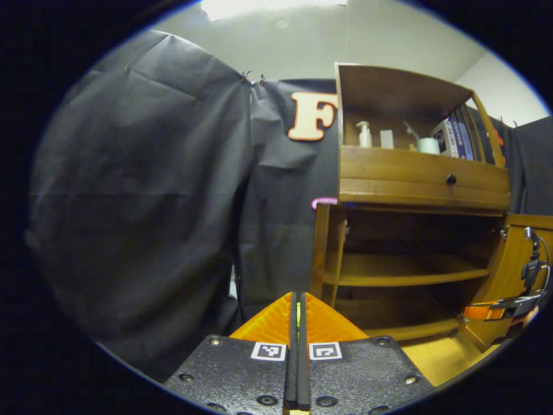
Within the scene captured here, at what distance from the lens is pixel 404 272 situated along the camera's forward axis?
39.3cm

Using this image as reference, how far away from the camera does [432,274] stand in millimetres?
342

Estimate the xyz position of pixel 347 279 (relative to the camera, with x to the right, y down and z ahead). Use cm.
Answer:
(17.0, 20.3, 39.7)

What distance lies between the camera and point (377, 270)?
443 mm

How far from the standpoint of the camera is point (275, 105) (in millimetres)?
816

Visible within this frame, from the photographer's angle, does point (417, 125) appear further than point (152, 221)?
Yes

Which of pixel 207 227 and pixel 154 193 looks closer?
pixel 154 193

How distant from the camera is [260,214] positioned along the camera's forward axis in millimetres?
756

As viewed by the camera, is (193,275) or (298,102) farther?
(298,102)

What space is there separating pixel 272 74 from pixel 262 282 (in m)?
1.285

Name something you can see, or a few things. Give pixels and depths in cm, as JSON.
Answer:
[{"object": "cup", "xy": [427, 145], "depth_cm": 41.4}, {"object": "drawer", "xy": [421, 178], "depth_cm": 30.5}, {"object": "booth wall", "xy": [163, 173], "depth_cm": 41.4}, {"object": "pump bottle", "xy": [364, 134], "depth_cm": 56.7}]

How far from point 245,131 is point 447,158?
72.4cm

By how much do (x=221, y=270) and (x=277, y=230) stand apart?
0.995 ft

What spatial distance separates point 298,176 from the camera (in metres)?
0.775

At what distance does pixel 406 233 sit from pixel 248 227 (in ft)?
2.110

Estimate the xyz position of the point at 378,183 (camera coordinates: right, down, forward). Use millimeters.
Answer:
(215, -60, 344)

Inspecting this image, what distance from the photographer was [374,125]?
25.95 inches

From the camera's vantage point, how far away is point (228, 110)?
640mm
